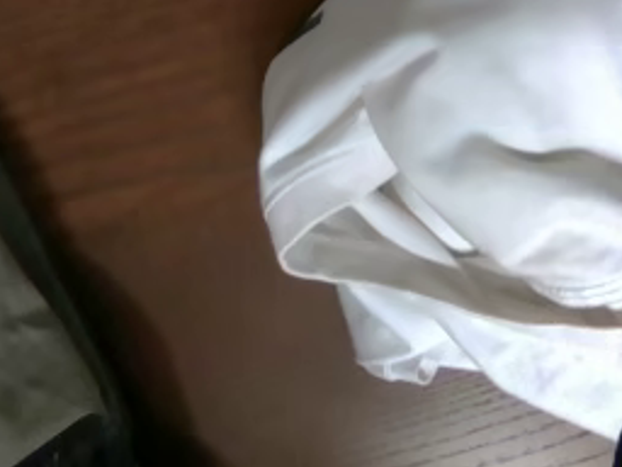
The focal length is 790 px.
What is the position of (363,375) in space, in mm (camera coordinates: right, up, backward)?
(24, -61, -350)

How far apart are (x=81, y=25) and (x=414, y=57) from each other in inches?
7.00

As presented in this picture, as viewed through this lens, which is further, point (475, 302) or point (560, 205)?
point (475, 302)

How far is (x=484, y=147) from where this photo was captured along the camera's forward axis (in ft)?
0.77

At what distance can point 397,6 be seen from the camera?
236 mm

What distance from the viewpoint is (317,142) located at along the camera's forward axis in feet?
0.83

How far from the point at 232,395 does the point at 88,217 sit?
0.329ft

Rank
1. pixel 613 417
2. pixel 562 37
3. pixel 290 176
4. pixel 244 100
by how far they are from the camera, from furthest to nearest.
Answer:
pixel 244 100 → pixel 613 417 → pixel 290 176 → pixel 562 37

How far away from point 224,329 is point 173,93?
10.5cm

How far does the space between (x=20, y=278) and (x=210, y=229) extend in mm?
78

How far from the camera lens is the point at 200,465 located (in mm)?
365

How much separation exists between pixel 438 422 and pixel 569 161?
0.15 metres

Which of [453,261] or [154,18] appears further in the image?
[154,18]

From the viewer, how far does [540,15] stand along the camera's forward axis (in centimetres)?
22.6

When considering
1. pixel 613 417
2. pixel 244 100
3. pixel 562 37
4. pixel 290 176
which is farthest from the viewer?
pixel 244 100

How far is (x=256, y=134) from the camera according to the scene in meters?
0.34

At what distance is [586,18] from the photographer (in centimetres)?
22.7

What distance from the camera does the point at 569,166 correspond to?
0.772 feet

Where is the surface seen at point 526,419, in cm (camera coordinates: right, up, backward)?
(9.4, -8.0, -34.3)

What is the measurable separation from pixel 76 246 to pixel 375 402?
148 millimetres

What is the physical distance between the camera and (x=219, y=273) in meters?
0.35

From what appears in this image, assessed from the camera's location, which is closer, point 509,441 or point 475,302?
point 475,302

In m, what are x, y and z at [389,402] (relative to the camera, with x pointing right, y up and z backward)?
(0.035, -0.073, -0.350)
